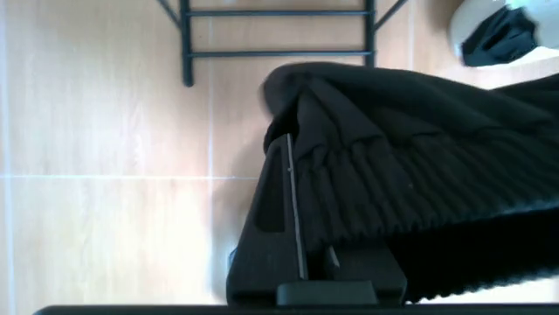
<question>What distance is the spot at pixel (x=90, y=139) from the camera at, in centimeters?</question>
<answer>114.3</answer>
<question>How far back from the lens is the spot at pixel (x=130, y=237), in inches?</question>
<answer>45.9</answer>
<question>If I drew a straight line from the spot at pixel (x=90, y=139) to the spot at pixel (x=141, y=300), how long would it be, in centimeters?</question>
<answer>68.7</answer>
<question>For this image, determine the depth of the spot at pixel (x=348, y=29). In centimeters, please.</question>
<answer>118.0</answer>
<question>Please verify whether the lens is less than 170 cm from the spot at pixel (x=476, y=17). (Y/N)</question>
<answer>Y</answer>
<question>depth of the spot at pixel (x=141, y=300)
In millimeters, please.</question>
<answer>1167</answer>
